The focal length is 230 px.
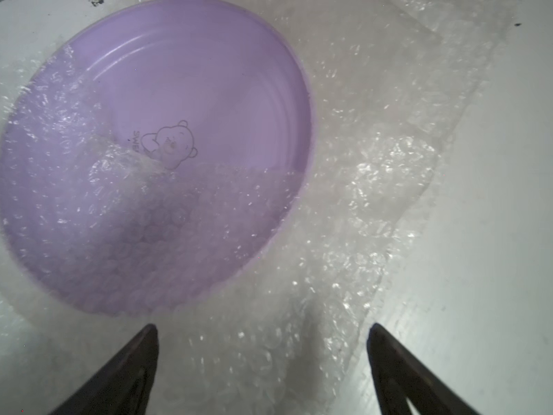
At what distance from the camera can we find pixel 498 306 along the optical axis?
5.31 inches

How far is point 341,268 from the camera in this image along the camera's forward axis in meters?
0.139

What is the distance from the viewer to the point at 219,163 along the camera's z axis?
155mm

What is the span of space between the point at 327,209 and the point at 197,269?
8.7 cm

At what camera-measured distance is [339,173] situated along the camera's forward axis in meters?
0.152

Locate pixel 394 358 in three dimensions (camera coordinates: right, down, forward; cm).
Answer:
(3.8, 4.6, 8.0)

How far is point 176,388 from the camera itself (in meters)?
0.125

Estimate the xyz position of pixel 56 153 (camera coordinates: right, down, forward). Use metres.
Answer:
(-0.159, -0.036, 0.156)

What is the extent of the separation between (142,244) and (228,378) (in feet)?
0.290

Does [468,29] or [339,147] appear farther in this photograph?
[468,29]

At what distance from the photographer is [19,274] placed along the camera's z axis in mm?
139

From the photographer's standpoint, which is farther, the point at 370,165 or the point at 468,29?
the point at 468,29

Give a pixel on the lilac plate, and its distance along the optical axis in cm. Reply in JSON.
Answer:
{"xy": [189, 90], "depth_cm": 17.4}

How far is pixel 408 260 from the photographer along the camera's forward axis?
0.141 m

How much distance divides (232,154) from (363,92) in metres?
0.102

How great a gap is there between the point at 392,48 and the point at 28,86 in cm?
26.4

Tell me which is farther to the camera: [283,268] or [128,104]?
[128,104]

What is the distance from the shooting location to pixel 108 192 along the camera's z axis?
15.0cm
